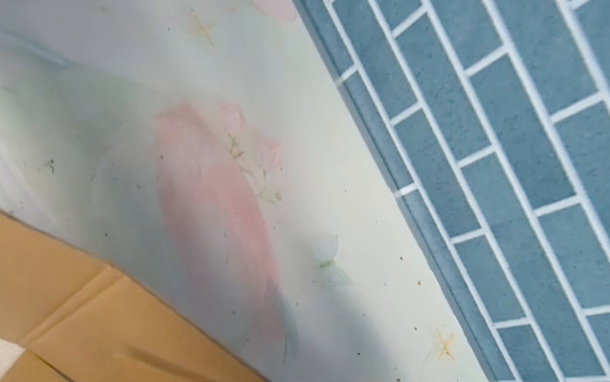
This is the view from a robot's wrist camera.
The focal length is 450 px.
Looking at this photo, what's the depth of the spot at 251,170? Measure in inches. Around 13.6 in.
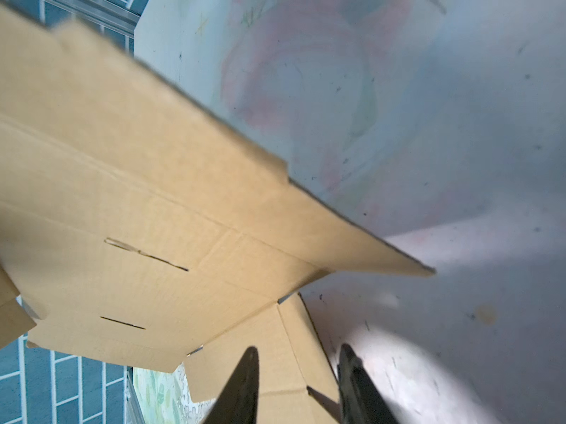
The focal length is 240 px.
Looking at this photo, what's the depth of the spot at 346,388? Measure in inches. Around 3.0 in.
